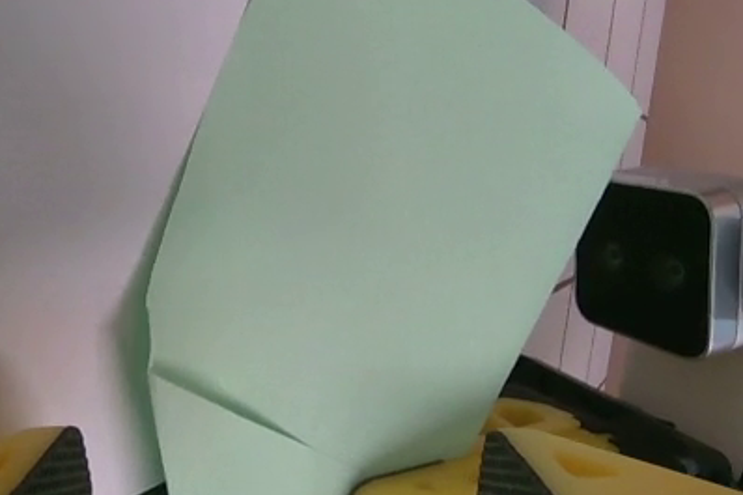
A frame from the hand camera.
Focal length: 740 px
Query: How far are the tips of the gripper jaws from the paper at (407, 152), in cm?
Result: 7.1 centimeters, roughly.
